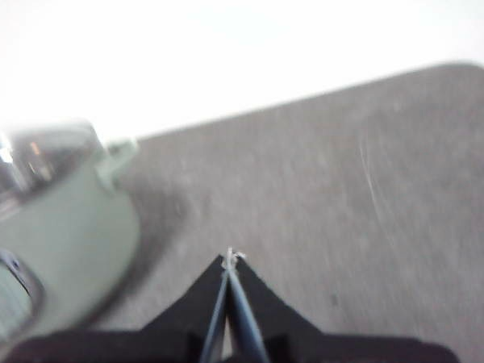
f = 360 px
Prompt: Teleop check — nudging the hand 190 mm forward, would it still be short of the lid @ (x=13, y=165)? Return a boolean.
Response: true

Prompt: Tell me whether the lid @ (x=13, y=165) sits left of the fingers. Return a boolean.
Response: true

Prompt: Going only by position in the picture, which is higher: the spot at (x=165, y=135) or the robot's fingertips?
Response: the spot at (x=165, y=135)

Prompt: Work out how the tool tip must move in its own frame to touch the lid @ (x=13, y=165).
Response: left: 260 mm, down: 55 mm, forward: 302 mm

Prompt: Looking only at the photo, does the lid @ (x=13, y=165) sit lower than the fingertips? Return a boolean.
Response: false

